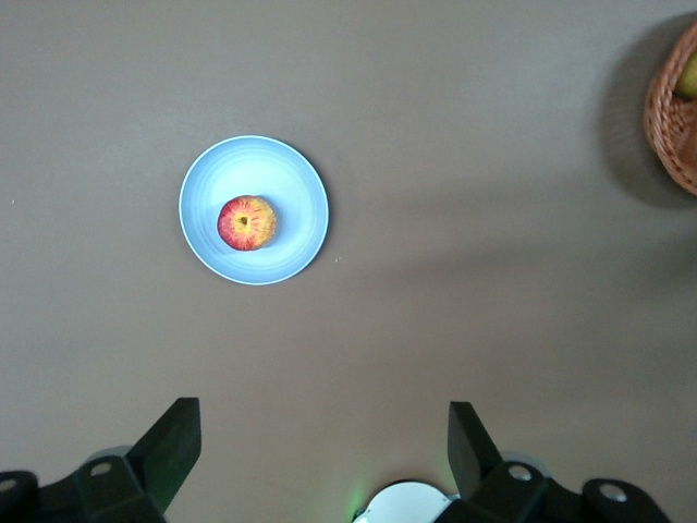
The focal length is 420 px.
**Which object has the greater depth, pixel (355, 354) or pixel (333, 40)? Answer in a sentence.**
Pixel (355, 354) is farther.

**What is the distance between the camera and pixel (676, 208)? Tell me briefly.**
About 23.1 inches.

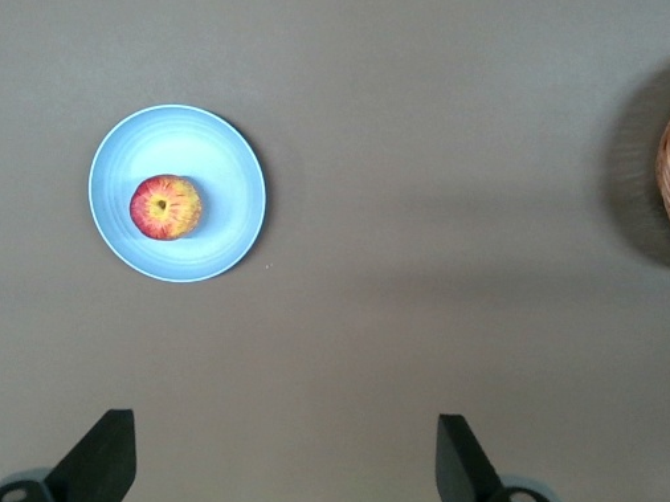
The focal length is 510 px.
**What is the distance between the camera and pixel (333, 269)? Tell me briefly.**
About 24.0 inches.

